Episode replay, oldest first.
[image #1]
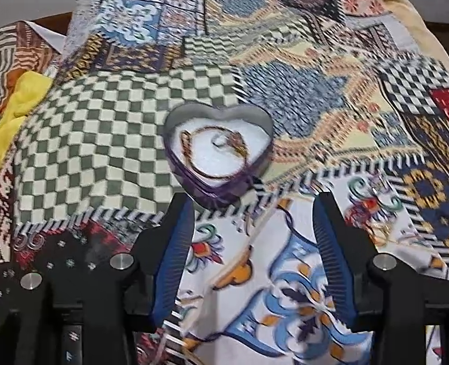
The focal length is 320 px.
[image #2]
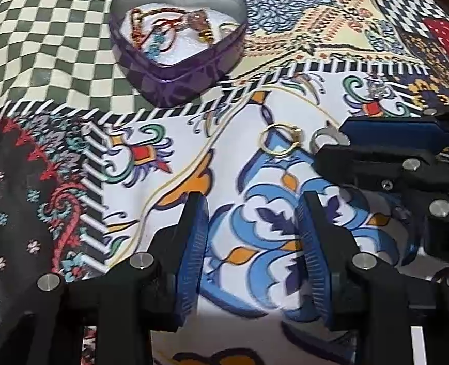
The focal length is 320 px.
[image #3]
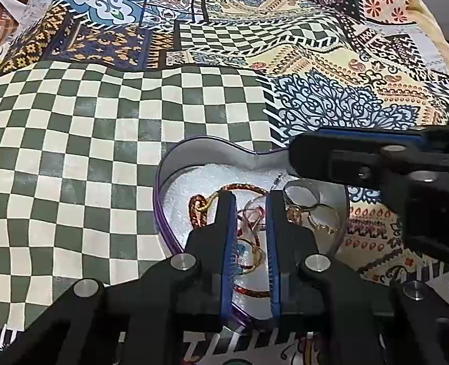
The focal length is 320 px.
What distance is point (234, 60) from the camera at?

Roughly 26.9 centimeters.

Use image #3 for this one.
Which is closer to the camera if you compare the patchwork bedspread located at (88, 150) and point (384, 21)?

The patchwork bedspread located at (88, 150).

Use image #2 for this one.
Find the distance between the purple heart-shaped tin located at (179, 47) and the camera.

Roughly 18.9 centimeters.

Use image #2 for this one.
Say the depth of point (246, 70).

Roughly 20.4 centimeters.

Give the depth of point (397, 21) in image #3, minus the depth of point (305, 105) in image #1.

16.9 centimeters.

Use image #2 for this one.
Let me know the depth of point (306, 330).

Roughly 10.0 centimeters.

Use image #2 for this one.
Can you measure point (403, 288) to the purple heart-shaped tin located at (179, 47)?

Roughly 18.2 centimeters.

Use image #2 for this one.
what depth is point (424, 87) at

Roughly 18.9 centimeters.

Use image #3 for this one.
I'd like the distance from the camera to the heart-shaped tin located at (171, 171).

Roughly 15.9 centimeters.

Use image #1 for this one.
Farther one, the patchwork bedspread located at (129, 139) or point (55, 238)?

The patchwork bedspread located at (129, 139).

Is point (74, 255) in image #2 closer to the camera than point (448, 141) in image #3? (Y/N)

N.

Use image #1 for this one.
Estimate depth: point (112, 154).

Roughly 28.7 centimeters.

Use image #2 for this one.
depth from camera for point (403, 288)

Roughly 6.7 centimeters.

